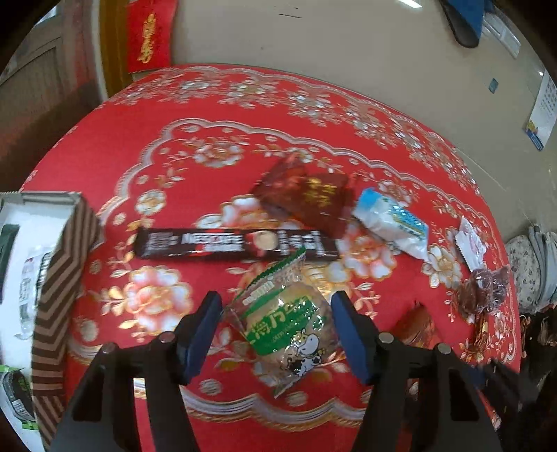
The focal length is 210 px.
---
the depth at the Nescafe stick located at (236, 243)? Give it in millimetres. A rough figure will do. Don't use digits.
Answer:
One hundred thirty-seven millimetres.
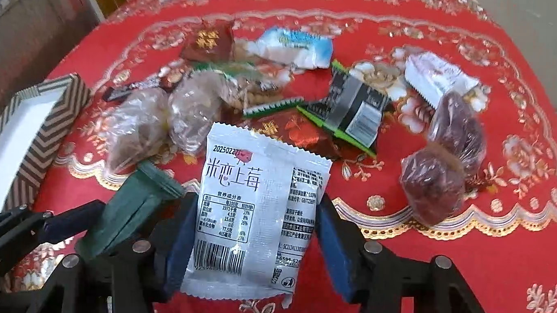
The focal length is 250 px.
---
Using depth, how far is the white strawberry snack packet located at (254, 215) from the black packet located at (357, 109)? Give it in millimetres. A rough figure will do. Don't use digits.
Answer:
Ninety-six millimetres.
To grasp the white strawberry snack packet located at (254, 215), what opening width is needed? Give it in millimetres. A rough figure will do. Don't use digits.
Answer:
Fifty-one millimetres.
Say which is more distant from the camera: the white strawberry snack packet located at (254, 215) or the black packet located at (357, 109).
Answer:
The black packet.
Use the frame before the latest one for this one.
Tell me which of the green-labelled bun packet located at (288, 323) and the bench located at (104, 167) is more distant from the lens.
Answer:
The bench.
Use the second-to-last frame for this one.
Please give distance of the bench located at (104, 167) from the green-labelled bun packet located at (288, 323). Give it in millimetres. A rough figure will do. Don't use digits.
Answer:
Two hundred thirty-three millimetres.
